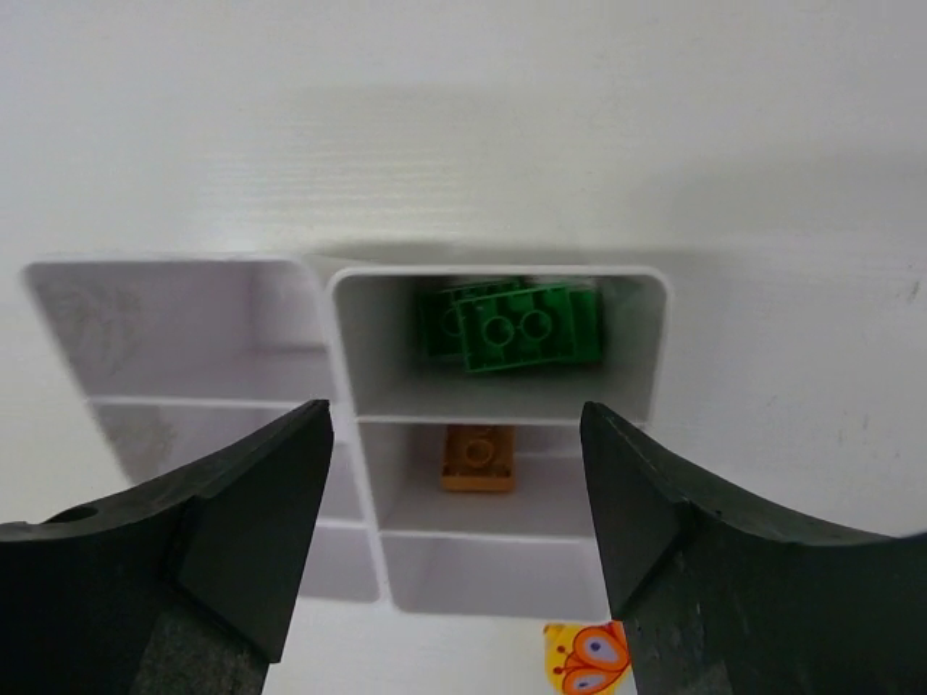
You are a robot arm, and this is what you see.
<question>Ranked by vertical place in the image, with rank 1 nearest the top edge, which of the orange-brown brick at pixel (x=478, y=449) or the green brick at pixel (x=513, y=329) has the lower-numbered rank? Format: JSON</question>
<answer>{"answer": "the green brick"}</answer>
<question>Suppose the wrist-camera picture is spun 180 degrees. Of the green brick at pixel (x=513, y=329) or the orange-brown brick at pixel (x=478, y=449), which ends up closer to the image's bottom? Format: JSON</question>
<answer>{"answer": "the green brick"}</answer>
